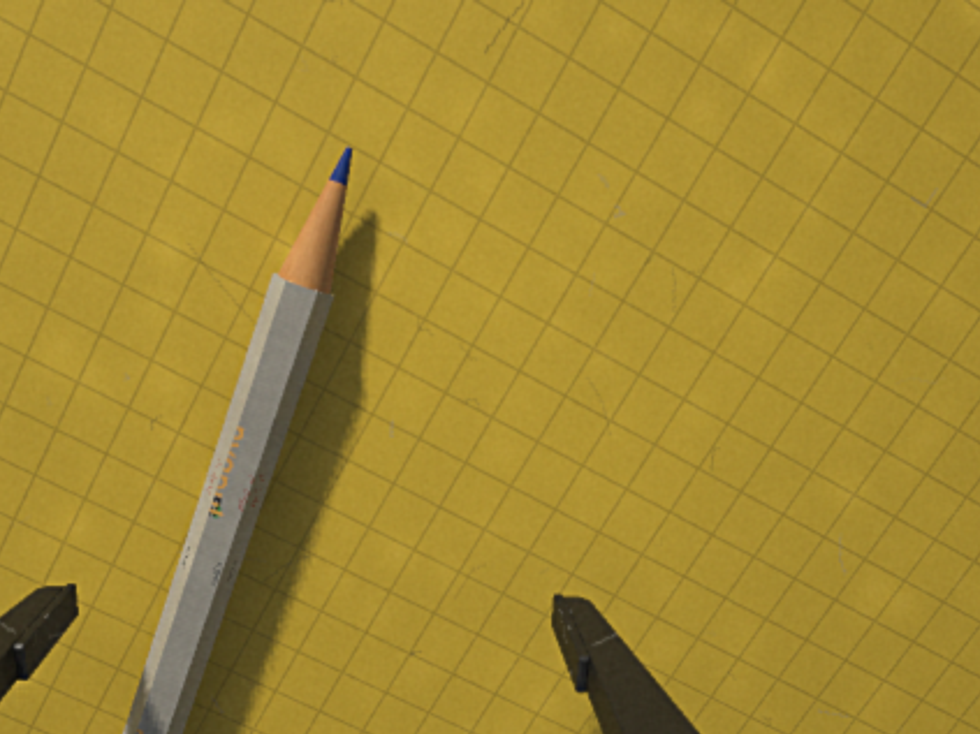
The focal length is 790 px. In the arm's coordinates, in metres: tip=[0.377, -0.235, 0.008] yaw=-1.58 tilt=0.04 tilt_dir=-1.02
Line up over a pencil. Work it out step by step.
Pencil: at (225, 515)
Spot straight below the gripper: (320, 562)
Gap right in the picture ≈ -0.013 m
Gap up in the picture ≈ 0.011 m
Picture right, in the arm's axes = (cos(yaw), sin(yaw)) = (cos(-1.58), sin(-1.58)) = (-0.009, -1.000)
Picture up, in the arm's axes = (-sin(yaw), cos(yaw)) = (1.000, -0.009)
Move = gap right × picture right + gap up × picture up = -0.013 × (-0.009, -1.000) + 0.011 × (1.000, -0.009) = (0.011, 0.013) m
New position = tip + move = (0.377, -0.235) + (0.011, 0.013) = (0.388, -0.222) m
Distance to move = √(0.011² + 0.013²) = 0.017 m
Lined up before the move (within 0.02 m)? 0.017 < 0.02, so yes
